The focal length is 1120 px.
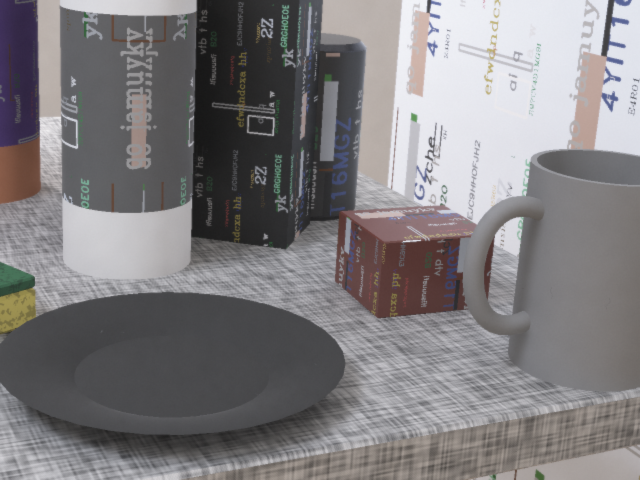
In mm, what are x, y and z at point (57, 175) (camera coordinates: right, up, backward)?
(-200, 49, -848)

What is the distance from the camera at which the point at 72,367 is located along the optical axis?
1.682ft

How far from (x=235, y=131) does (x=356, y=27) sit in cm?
233.2

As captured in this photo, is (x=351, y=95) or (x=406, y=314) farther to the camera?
(x=351, y=95)

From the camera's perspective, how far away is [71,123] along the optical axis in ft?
2.05

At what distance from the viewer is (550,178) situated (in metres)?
0.52

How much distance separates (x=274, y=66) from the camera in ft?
2.22

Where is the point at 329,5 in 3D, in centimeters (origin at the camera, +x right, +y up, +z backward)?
(2.5, 62.1, -295.6)

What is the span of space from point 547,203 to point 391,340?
0.370 ft

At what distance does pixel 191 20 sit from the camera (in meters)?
0.62

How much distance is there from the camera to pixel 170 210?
2.104 feet

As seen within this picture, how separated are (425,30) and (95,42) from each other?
1.964 feet

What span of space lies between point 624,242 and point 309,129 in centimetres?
27.2

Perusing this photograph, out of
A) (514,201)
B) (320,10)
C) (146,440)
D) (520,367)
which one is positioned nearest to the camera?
(146,440)

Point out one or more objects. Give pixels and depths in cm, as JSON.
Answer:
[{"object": "plate", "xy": [170, 363], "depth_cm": 52.5}, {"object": "mug", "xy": [569, 270], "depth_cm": 52.0}]

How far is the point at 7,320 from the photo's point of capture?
1.819ft

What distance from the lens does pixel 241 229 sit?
0.71 m
